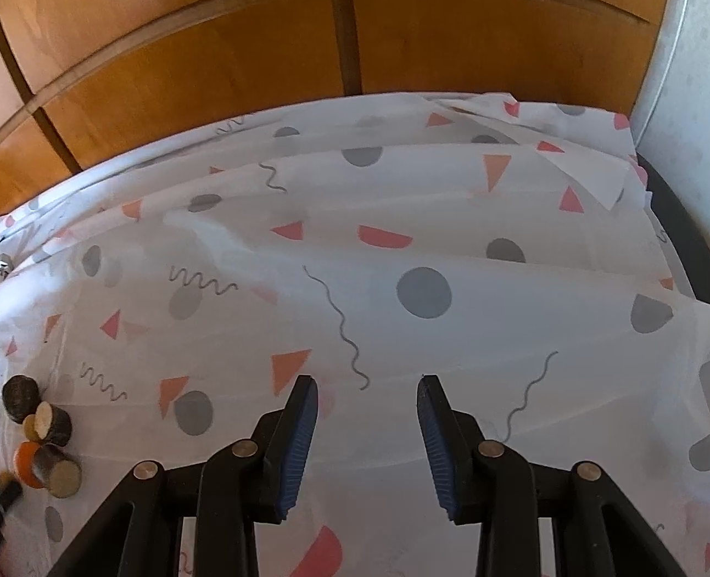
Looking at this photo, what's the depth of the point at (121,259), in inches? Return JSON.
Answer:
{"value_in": 10.2}
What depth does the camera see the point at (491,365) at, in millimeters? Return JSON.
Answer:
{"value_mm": 181}
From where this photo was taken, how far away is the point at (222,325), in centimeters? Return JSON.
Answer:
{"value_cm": 22.0}
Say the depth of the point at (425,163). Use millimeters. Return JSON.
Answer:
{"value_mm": 239}
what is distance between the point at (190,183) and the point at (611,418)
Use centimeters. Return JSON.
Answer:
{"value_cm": 35.7}
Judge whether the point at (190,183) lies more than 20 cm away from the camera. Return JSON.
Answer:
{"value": true}
